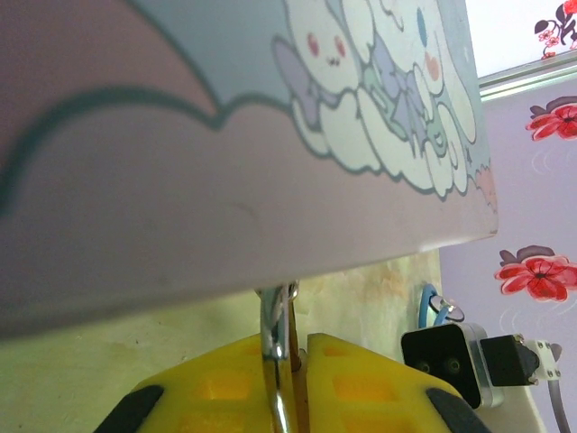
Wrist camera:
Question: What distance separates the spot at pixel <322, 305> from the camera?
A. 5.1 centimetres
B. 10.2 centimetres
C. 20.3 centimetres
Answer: C. 20.3 centimetres

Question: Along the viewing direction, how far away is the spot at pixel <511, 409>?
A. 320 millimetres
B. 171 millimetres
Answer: B. 171 millimetres

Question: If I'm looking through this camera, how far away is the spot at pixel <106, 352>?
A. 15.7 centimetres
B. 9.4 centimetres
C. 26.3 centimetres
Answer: B. 9.4 centimetres

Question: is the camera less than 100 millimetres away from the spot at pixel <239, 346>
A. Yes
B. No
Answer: A. Yes

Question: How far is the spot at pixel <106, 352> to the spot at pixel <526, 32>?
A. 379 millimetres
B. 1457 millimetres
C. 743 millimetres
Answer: C. 743 millimetres

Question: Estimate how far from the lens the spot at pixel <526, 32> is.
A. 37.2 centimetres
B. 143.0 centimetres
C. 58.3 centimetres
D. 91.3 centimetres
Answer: C. 58.3 centimetres

